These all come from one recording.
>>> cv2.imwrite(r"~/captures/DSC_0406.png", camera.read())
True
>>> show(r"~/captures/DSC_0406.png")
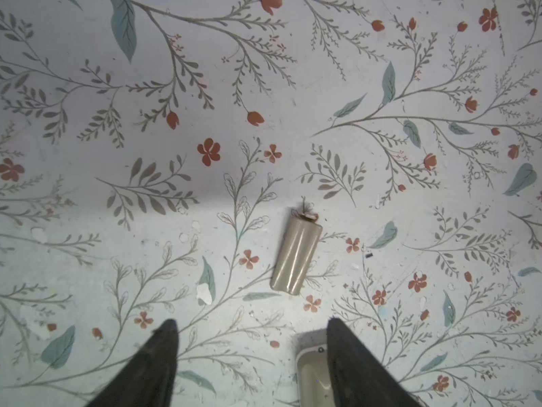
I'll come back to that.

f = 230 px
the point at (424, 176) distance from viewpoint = 7.6in
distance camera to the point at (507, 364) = 9.1in
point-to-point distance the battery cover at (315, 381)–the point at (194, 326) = 3.8in
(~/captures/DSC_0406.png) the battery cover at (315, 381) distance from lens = 6.7in
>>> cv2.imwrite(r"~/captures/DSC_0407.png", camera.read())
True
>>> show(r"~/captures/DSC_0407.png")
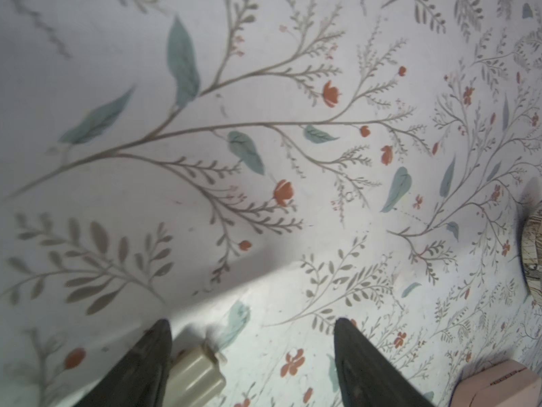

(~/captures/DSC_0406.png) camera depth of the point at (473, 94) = 7.6in
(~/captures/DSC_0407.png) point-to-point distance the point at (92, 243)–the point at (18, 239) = 0.8in
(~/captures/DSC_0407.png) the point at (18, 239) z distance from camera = 2.6in
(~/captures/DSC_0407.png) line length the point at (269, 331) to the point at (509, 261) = 12.1in
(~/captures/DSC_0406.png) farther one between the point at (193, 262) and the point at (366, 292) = the point at (366, 292)
